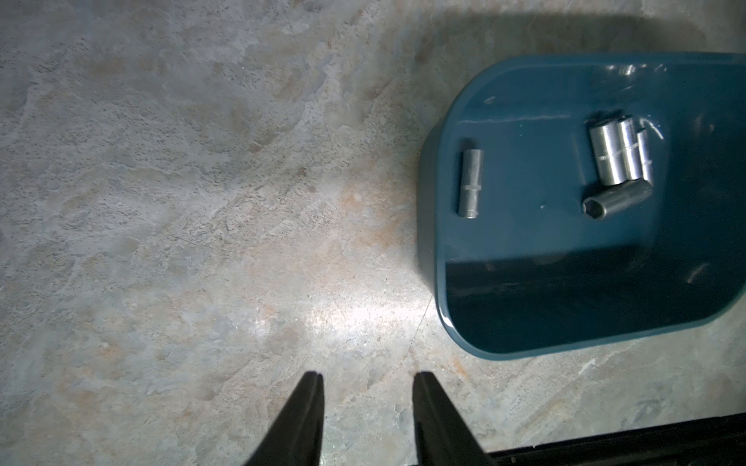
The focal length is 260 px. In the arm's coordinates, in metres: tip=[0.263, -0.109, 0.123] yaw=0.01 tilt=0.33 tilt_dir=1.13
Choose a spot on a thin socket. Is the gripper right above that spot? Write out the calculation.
Thin socket: pixel (472, 160)
Where the gripper would land: (347, 278)
Gap right in the image ≈ 0.095 m
Gap up in the image ≈ 0.085 m
Image right, in the arm's axes = (cos(yaw), sin(yaw)) = (cos(0.01), sin(0.01)) = (1.000, 0.010)
Image up, in the arm's axes = (-sin(yaw), cos(yaw)) = (-0.010, 1.000)
Move = gap right · image right + gap up · image up = 0.095 · (1.000, 0.010) + 0.085 · (-0.010, 1.000) = (0.094, 0.086) m
New position = tip + move = (0.263, -0.109) + (0.094, 0.086) = (0.357, -0.023) m
Distance to move = √(0.094² + 0.086²) = 0.127 m
Lined up (within 0.02 m)? 0.127 ≥ 0.02, so no
